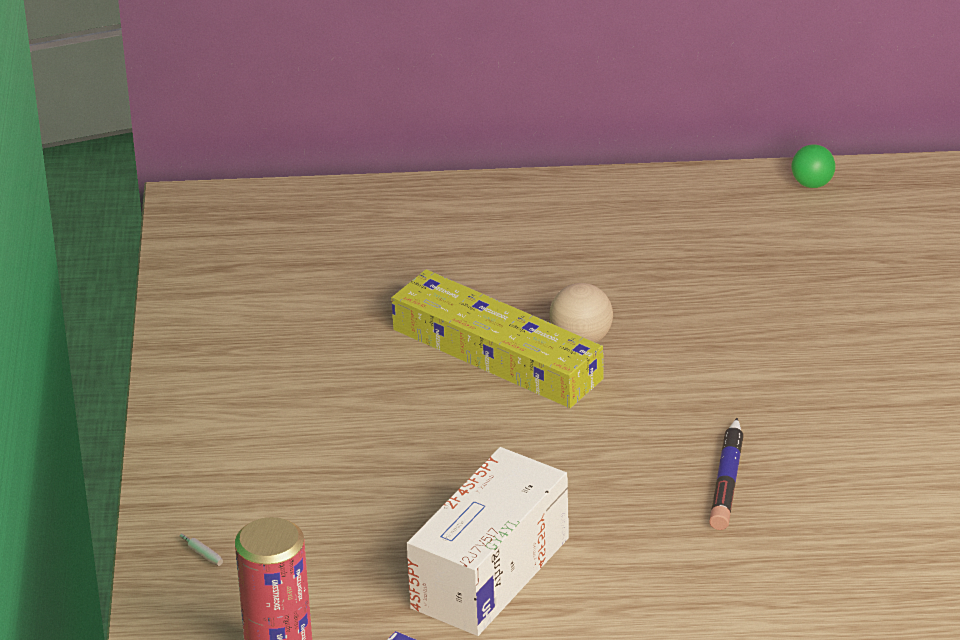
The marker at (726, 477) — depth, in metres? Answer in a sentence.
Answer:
I'd estimate 3.14 m.
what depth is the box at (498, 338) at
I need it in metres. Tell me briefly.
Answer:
3.26 m, roughly.
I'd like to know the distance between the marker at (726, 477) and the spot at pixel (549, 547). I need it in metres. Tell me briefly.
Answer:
Roughly 0.17 m in a straight line.
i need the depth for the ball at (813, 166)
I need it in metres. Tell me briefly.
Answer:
Somewhere near 3.45 m.
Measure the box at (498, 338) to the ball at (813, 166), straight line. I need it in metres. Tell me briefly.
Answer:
Somewhere around 0.38 m.
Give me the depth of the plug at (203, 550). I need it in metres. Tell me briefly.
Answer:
Roughly 3.10 m.
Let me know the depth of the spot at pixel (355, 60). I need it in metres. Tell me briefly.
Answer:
3.49 m, roughly.
